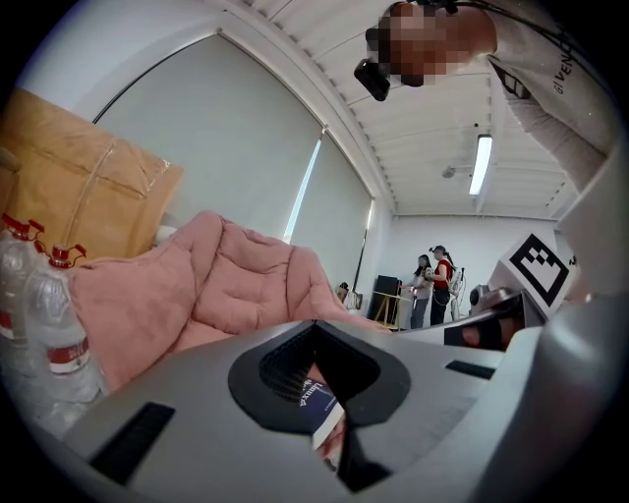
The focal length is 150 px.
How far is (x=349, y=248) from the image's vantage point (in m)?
2.299

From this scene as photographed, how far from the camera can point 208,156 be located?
30.94 inches

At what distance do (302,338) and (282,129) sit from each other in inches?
66.47

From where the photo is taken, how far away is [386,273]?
3.156 m

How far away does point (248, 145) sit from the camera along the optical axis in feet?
3.224

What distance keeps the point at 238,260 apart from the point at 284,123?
1.445m

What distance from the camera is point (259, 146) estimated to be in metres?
1.059

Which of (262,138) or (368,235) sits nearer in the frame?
(262,138)

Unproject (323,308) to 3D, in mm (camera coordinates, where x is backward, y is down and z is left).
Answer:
(-462, 192, -31)

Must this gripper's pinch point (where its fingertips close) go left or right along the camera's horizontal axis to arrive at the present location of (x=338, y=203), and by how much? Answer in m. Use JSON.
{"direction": "right", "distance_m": 0.327}

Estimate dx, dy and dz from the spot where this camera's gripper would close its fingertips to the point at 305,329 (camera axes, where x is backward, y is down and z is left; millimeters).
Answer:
(18, 0, 14)

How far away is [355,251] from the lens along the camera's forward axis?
2.481 meters

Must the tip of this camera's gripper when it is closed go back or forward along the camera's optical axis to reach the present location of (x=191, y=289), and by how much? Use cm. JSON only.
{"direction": "forward", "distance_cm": 24.9}

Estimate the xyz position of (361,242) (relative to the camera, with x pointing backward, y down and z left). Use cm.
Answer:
(-264.0, -14.6, -86.0)

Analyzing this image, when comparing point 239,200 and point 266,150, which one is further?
point 266,150

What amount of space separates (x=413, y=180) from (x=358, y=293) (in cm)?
246.2

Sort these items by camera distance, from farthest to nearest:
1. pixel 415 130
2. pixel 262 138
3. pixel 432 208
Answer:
pixel 432 208 > pixel 415 130 > pixel 262 138

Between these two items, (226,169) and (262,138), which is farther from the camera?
(262,138)

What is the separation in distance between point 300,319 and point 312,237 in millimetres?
1186

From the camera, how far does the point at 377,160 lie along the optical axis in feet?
7.584

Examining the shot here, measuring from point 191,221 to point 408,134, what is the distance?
106.38 inches

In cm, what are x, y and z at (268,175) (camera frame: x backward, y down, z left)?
(-115.5, -63.8, 38.5)

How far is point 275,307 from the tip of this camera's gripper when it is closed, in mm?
513

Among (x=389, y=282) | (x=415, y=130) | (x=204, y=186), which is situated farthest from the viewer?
(x=389, y=282)

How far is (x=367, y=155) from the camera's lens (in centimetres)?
207.7

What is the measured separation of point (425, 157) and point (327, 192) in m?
1.849

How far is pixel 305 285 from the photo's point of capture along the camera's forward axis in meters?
0.637
